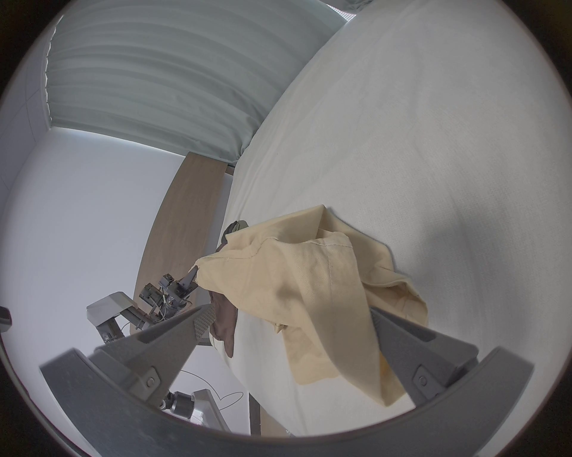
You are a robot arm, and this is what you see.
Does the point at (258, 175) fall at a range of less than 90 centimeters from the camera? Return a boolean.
true

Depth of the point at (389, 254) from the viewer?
That's 13.4 centimeters.

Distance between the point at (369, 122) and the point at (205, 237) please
It comes to 109.5 centimeters.

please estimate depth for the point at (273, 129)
I'd say 66.9 centimeters.

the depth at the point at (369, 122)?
Depth: 19.5 centimeters.

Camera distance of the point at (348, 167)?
I'd estimate 21.7 centimeters.

